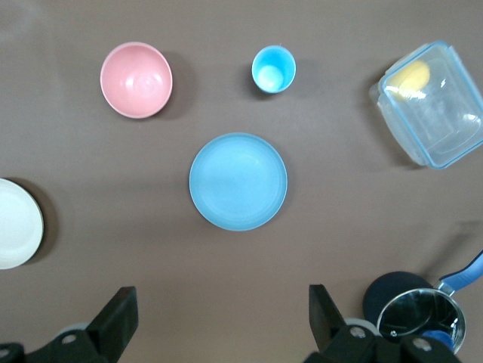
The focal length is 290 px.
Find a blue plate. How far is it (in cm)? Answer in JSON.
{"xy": [238, 173], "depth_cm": 61.4}
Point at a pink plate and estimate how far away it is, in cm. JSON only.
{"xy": [136, 77], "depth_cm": 58.9}
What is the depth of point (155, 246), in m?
0.641
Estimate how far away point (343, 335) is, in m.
0.104
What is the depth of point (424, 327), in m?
0.561
